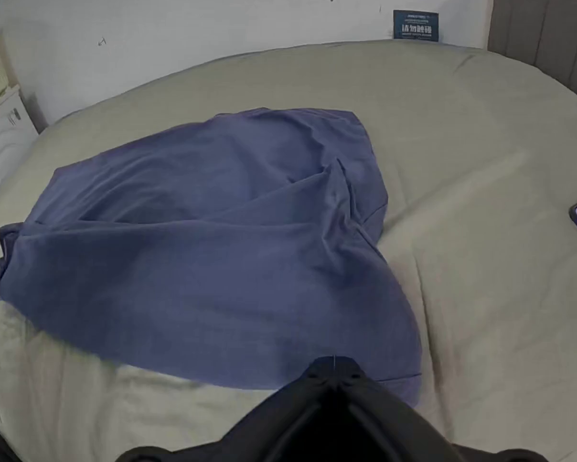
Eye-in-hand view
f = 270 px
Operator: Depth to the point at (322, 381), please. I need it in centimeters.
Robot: Its depth is about 8.5 centimeters.
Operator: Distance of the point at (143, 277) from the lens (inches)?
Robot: I'd estimate 8.4 inches.
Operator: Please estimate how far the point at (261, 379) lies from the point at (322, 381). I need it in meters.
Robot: Around 0.088 meters, point to point.
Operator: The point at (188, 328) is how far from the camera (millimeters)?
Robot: 183 millimeters from the camera.
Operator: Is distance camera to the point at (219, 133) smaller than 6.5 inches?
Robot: no
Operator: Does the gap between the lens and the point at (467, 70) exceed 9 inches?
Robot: yes
